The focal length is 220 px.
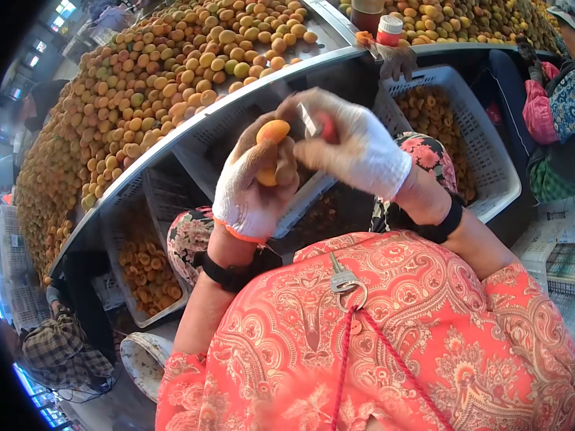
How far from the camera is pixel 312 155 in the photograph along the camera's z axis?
0.200 metres

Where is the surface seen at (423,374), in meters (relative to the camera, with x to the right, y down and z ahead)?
(0.094, 0.118, 0.105)

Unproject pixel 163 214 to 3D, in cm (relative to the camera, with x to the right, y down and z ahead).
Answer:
(-44.6, -0.2, 70.0)

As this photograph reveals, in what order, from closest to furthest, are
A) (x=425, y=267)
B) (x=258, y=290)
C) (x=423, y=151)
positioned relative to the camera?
(x=425, y=267) → (x=258, y=290) → (x=423, y=151)

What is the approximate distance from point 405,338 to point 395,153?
0.537 ft

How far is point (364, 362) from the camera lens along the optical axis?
12.8 centimetres

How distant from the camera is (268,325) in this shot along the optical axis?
17.7 centimetres

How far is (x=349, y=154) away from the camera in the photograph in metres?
0.183

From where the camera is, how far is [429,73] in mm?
523

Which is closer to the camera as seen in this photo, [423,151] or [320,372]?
[320,372]

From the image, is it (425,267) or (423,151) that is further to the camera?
(423,151)

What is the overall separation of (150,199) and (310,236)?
0.584 metres

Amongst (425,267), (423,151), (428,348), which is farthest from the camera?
(423,151)

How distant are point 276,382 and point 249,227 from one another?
0.524 feet

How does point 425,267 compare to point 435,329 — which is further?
point 425,267

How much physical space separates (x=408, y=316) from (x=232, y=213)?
196mm

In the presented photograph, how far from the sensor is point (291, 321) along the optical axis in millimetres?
174

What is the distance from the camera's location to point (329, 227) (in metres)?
0.763

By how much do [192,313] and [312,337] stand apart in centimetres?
16.8

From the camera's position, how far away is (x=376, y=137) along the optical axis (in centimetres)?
17.9

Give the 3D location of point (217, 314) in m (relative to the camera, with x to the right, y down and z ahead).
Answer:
(-0.088, 0.119, 0.240)

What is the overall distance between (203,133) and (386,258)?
85.5 centimetres

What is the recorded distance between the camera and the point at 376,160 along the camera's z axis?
18.0 centimetres
